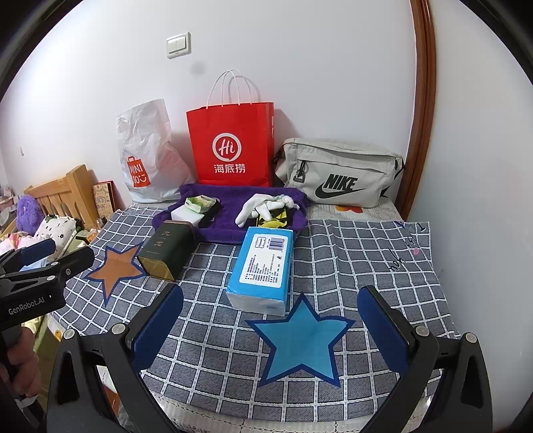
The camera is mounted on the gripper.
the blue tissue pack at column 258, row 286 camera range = 29.9 centimeters
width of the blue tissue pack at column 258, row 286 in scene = 9.1 centimeters
